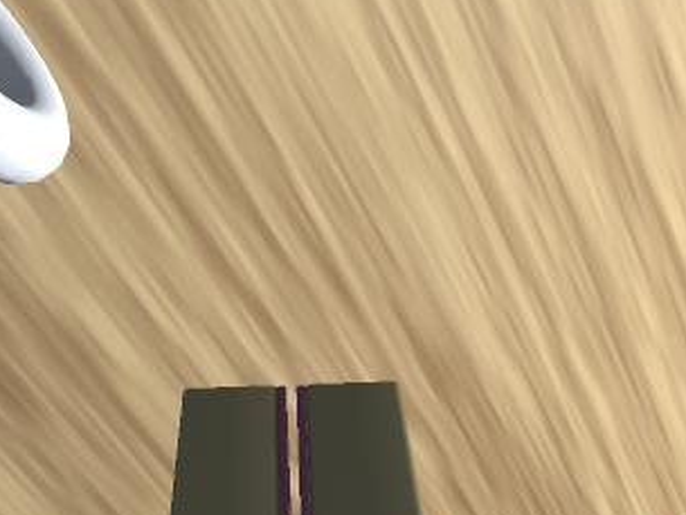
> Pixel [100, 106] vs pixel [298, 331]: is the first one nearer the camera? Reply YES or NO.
YES
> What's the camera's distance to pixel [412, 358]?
32.0 cm
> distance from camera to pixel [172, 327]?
28.9 cm
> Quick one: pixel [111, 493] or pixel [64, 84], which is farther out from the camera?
Pixel [111, 493]
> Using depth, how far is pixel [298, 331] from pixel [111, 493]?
5.8 cm
